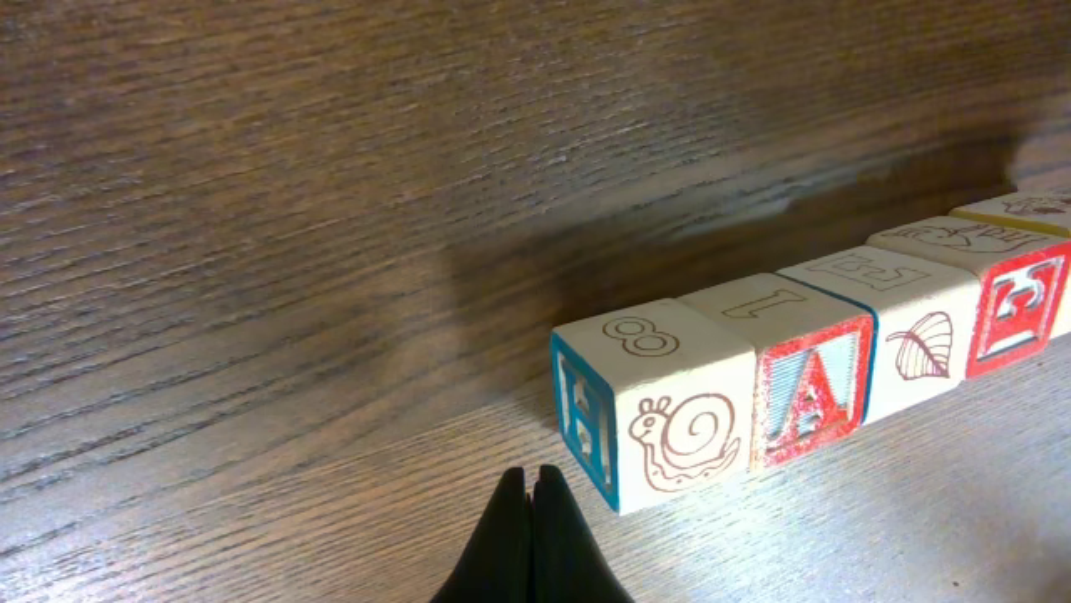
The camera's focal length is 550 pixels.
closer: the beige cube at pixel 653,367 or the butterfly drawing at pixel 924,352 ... beige cube
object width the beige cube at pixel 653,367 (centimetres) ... 4.2
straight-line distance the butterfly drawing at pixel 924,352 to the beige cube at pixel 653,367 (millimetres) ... 68
